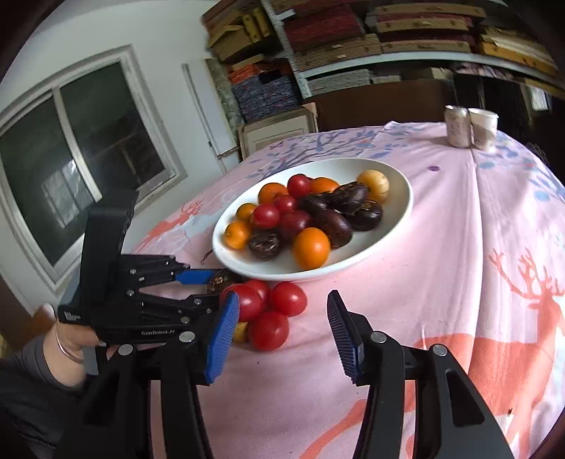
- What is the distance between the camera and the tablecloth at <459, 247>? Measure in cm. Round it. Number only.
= 16
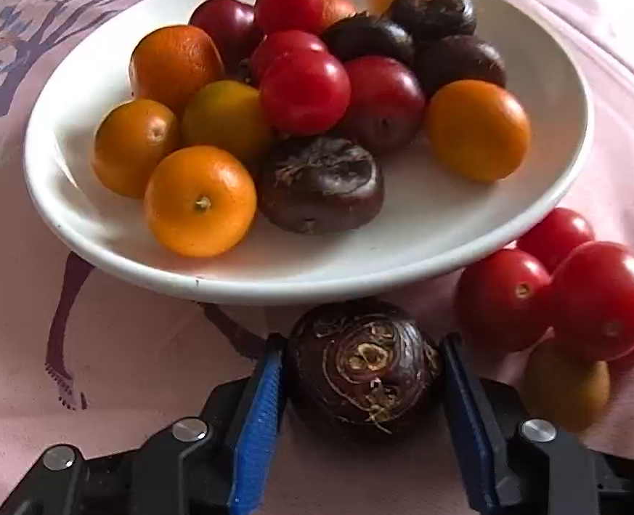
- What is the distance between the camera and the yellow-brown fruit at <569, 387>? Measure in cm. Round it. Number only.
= 10
